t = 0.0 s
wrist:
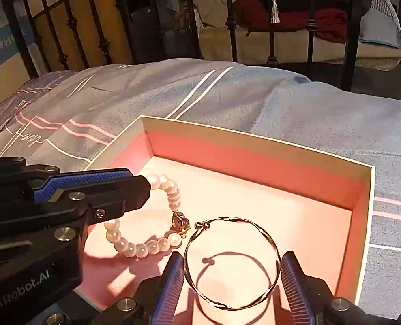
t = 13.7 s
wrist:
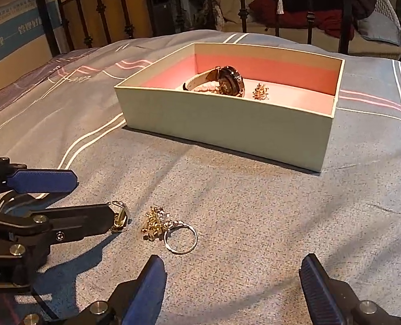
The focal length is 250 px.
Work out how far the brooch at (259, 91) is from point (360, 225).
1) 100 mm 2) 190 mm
2)
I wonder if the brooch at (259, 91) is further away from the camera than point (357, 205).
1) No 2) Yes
2)
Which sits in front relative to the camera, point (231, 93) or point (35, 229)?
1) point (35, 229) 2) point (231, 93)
1)
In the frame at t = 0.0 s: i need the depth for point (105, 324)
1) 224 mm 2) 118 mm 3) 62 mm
3)
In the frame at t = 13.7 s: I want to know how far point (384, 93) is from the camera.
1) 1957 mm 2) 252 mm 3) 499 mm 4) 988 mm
2)
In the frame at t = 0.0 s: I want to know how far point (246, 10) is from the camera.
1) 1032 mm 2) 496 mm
1)
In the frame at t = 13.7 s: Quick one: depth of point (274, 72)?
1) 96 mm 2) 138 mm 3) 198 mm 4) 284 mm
4)
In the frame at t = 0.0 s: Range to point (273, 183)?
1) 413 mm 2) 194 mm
2)
